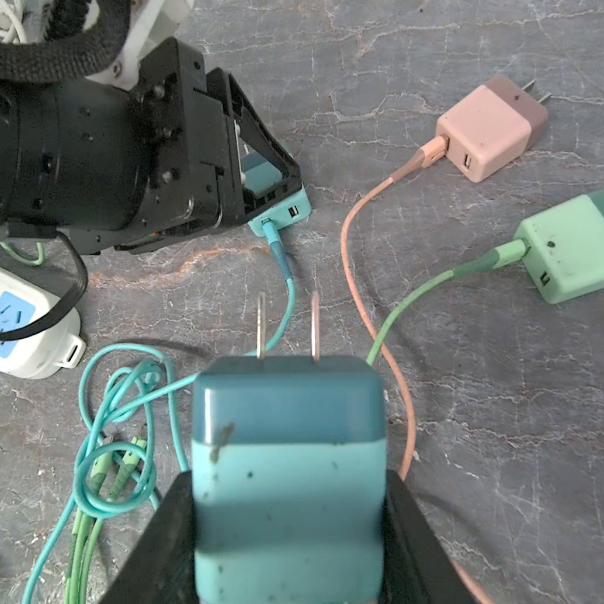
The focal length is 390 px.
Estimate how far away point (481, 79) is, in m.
0.264
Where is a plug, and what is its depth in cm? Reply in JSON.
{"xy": [493, 125], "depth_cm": 22.0}
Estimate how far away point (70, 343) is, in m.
0.260
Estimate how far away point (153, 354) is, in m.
0.251
